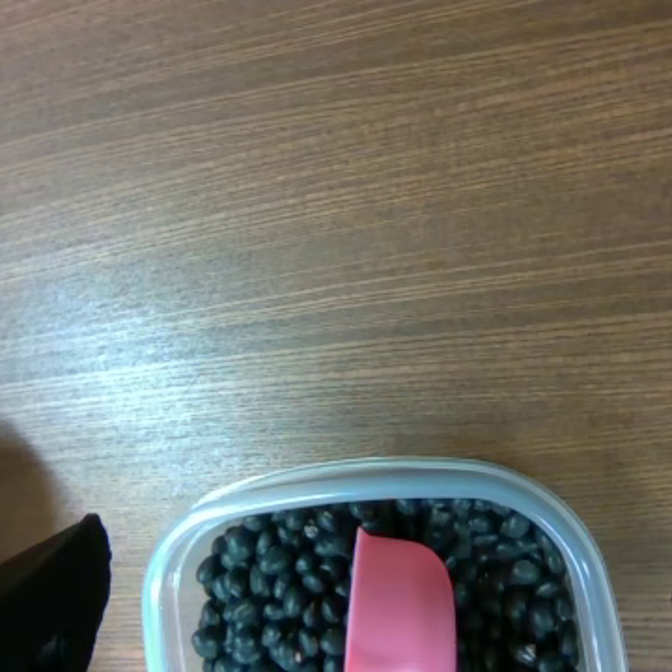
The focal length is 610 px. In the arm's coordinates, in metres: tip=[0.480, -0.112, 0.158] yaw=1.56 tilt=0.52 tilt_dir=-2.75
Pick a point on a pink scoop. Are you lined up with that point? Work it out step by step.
Pink scoop: at (402, 594)
Spot straight below the gripper: (472, 460)
Error right in the picture ~ -0.023 m
Error up in the picture ~ -0.043 m
Picture right, in the arm's axes = (cos(yaw), sin(yaw)) = (cos(1.56), sin(1.56)) = (0.011, 1.000)
Picture up, in the arm's axes = (-sin(yaw), cos(yaw)) = (-1.000, 0.011)
Move = error right * picture right + error up * picture up = -0.023 * (0.011, 1.000) + (-0.043) * (-1.000, 0.011) = (0.043, -0.023) m
Goal = tip + move = (0.480, -0.112) + (0.043, -0.023) = (0.523, -0.135) m
Length of the move = sqrt(0.043**2 + (-0.023)**2) = 0.049 m
Lined up (within 0.02 m)? 0.049 >= 0.02, so no
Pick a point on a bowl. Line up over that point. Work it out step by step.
Bowl: at (381, 476)
Spot straight below the gripper: (472, 460)
Error right in the picture ~ -0.030 m
Error up in the picture ~ -0.006 m
Picture right, in the arm's axes = (cos(yaw), sin(yaw)) = (cos(1.56), sin(1.56)) = (0.011, 1.000)
Picture up, in the arm's axes = (-sin(yaw), cos(yaw)) = (-1.000, 0.011)
Move = error right * picture right + error up * picture up = -0.030 * (0.011, 1.000) + (-0.006) * (-1.000, 0.011) = (0.006, -0.030) m
Goal = tip + move = (0.480, -0.112) + (0.006, -0.030) = (0.486, -0.142) m
Length of the move = sqrt(0.006**2 + (-0.030)**2) = 0.031 m
Lined up before the move (within 0.02 m)? 0.031 >= 0.02, so no
